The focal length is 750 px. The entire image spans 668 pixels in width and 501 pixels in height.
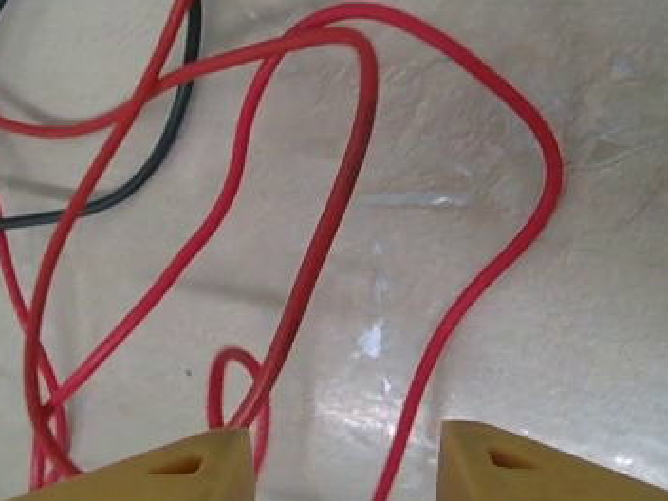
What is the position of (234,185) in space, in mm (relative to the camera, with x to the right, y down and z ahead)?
(-23, -15, 172)

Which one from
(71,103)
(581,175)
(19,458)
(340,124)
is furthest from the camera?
(19,458)

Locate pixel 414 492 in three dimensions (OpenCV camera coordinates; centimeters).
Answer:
(1.7, 5.2, 16.5)

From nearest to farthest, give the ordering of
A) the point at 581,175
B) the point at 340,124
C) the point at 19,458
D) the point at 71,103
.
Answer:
the point at 581,175 → the point at 340,124 → the point at 71,103 → the point at 19,458

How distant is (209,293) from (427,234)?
0.06 meters

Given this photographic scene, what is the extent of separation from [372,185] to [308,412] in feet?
0.18

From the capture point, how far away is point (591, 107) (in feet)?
0.44

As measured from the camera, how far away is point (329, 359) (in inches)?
6.70

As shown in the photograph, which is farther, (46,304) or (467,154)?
(46,304)

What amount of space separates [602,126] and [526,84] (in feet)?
0.05

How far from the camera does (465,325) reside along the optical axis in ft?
0.50

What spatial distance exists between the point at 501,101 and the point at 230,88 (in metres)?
0.06

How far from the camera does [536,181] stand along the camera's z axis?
0.14m

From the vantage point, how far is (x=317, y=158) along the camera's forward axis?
0.16 m

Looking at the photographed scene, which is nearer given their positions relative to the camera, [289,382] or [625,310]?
[625,310]

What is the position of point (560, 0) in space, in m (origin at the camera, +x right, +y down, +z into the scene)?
(0.041, -0.045, 0.132)

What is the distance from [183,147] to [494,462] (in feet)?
0.40

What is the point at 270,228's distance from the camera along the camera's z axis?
0.17m

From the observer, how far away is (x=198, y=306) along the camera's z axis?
0.19 meters

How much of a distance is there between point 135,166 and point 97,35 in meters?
0.04

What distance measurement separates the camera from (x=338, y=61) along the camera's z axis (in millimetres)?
155

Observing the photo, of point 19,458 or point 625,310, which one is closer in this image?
point 625,310

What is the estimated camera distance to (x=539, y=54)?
13.5cm
